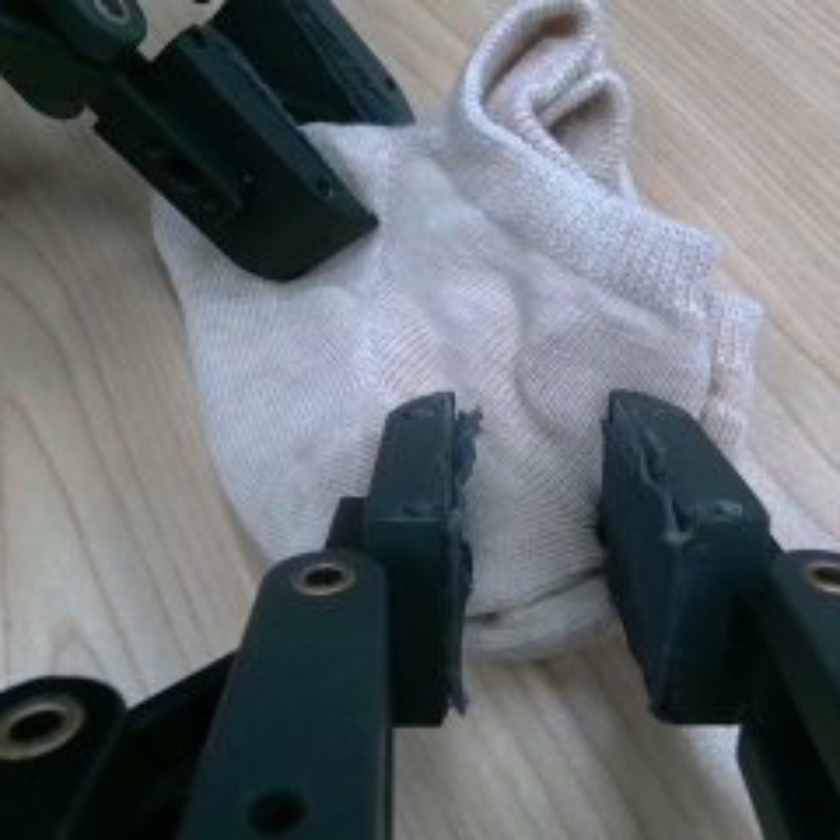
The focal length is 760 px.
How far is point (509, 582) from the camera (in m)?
0.093
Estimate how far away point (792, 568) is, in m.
0.069
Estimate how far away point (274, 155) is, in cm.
12.0
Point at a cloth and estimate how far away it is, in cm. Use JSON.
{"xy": [526, 295], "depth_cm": 10.1}
